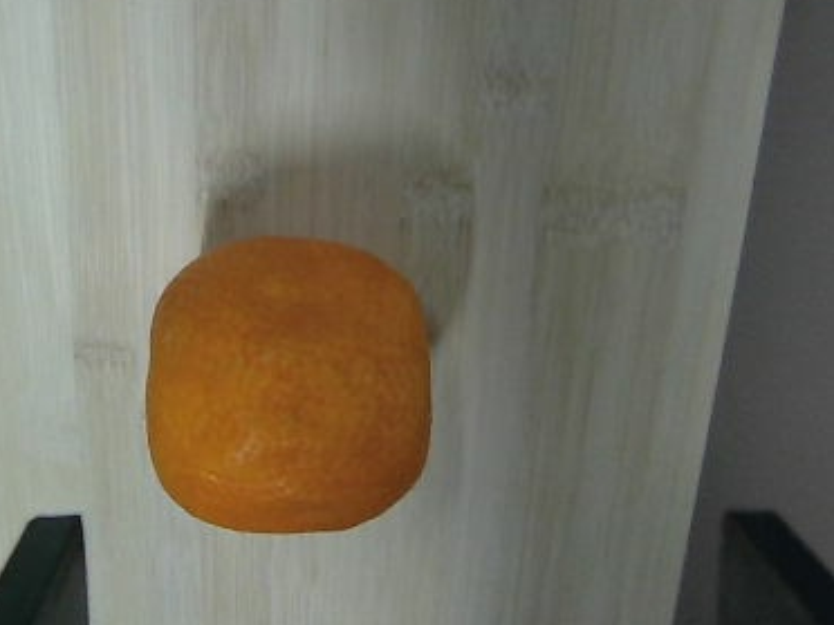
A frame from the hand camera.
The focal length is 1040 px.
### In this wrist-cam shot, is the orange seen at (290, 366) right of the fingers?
no

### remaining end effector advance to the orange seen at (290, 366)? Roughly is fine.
5 centimetres in the pointing direction.

